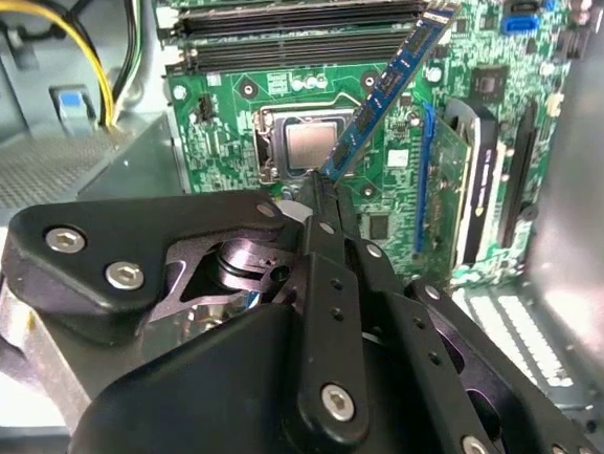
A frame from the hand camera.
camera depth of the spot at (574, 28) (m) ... 0.23
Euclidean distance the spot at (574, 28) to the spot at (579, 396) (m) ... 0.21
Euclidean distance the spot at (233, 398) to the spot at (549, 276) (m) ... 0.29
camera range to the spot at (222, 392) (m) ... 0.07
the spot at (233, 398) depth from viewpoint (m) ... 0.07
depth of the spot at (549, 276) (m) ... 0.29
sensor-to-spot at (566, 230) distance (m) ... 0.27
